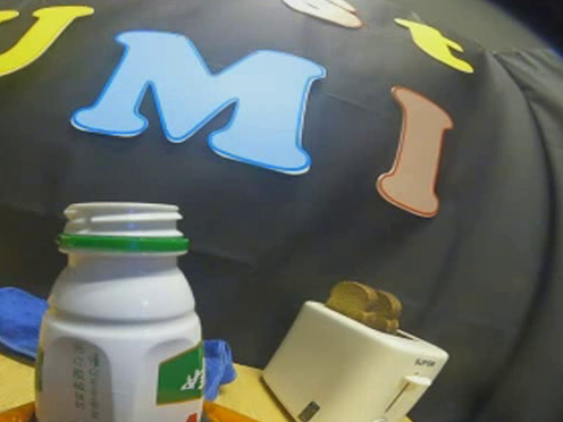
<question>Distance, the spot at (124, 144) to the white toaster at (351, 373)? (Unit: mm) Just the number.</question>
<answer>456</answer>
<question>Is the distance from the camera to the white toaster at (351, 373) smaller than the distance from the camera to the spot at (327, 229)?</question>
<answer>yes</answer>
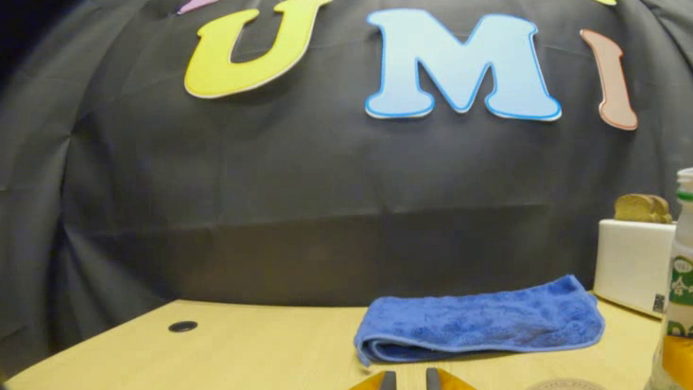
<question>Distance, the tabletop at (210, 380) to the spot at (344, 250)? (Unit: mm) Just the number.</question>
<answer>347</answer>
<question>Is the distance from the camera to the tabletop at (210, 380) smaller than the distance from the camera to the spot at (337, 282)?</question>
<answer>yes</answer>
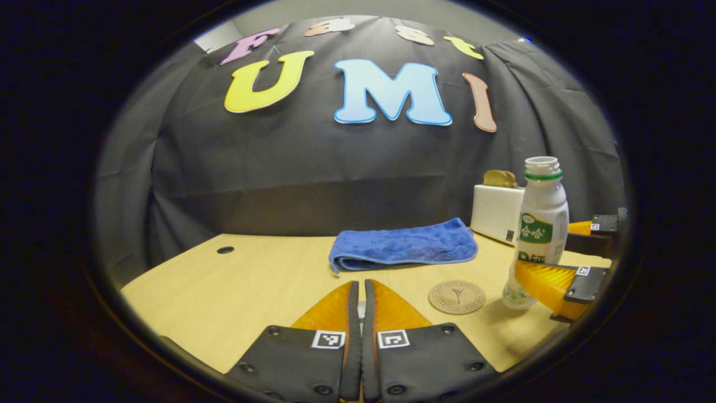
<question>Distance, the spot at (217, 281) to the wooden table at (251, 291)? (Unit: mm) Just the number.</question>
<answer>100</answer>
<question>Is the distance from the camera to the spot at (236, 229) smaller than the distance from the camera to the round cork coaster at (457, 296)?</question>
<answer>no</answer>
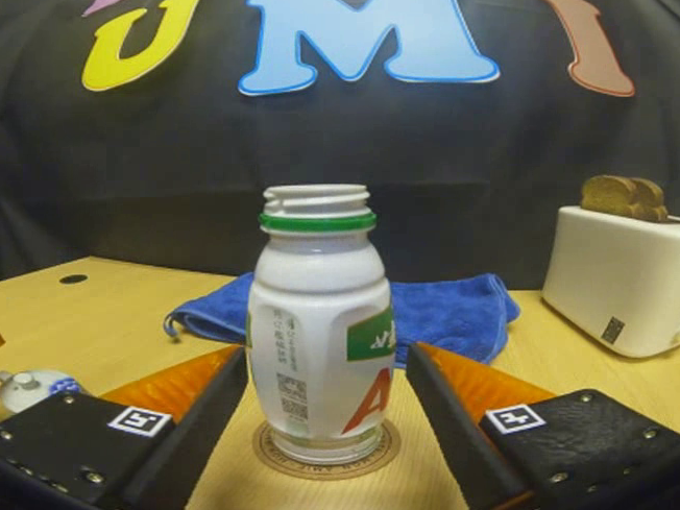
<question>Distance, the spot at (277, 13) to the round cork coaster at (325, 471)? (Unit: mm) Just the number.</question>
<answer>623</answer>
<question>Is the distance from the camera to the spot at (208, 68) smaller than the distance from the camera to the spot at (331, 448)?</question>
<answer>no</answer>
